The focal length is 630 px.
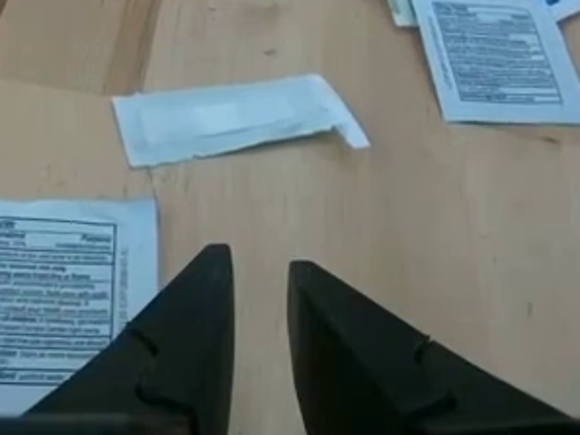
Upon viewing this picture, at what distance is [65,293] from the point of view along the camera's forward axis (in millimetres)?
130

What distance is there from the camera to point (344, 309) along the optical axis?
0.287 ft

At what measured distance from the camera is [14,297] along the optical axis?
0.13m

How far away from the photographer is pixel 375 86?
0.612 feet

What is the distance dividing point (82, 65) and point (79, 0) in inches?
0.99

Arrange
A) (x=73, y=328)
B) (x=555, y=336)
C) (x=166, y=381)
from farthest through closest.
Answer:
(x=555, y=336), (x=73, y=328), (x=166, y=381)

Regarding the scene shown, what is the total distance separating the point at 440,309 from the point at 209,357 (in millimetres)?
90

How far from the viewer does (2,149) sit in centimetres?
14.3

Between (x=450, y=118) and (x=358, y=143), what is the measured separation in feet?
0.10

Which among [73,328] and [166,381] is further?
[73,328]

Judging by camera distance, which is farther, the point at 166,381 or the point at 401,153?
the point at 401,153

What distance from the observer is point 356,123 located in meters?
0.18

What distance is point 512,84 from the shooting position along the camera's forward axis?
199 millimetres

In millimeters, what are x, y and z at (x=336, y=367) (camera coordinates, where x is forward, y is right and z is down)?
(82, 5, 19)

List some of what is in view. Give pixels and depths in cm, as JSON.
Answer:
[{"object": "printed packet", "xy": [20, 297], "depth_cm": 12.7}]

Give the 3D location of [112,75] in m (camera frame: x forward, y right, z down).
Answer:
(0.163, -0.048, -0.038)

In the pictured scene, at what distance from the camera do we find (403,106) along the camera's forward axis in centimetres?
18.5

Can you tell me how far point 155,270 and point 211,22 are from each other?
0.08 metres
